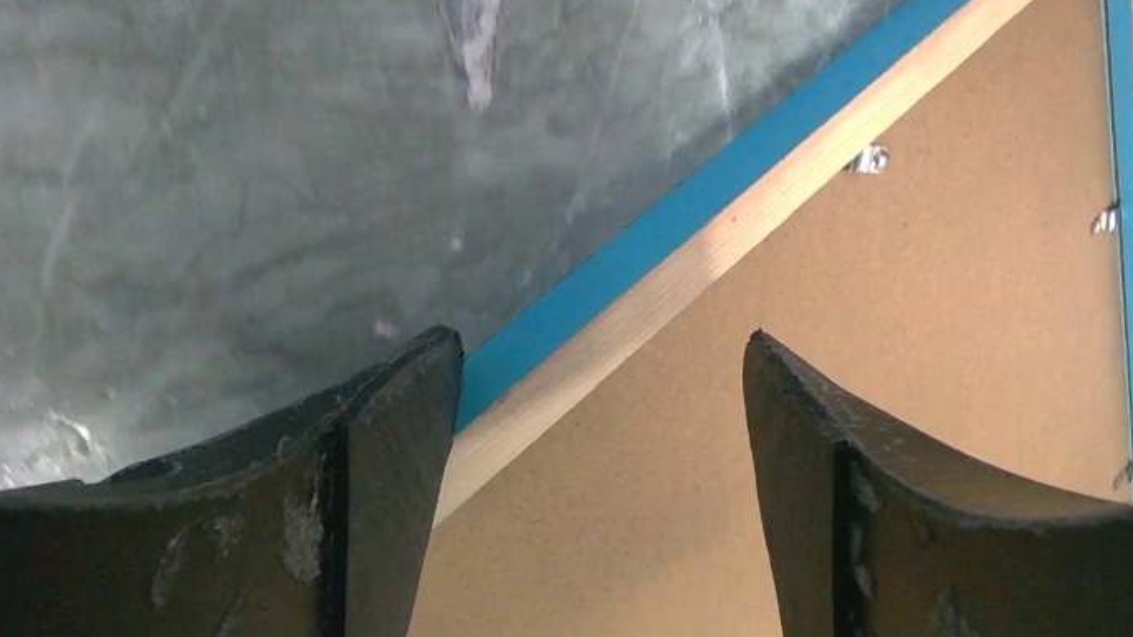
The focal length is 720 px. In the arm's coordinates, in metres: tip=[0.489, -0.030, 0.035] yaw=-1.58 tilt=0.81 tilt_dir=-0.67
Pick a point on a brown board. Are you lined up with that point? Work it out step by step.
Brown board: pixel (933, 280)
Where the gripper would land, going straight down: (570, 325)
Error right in the image ≈ 0.138 m
Error up in the image ≈ -0.013 m, after correcting for the viewing angle (in raw pixels, the point is above the landing spot)
Image right, in the arm's axes = (cos(yaw), sin(yaw)) = (cos(-1.58), sin(-1.58)) = (-0.009, -1.000)
Image up, in the arm's axes = (-sin(yaw), cos(yaw)) = (1.000, -0.009)
Move = error right × image right + error up × image up = 0.138 × (-0.009, -1.000) + (-0.013) × (1.000, -0.009) = (-0.014, -0.138) m
Target = tip + move = (0.489, -0.030) + (-0.014, -0.138) = (0.475, -0.168) m
Distance to move = √((-0.014)² + (-0.138)²) = 0.139 m
Lined up (within 0.02 m)? 0.139 ≥ 0.02, so no
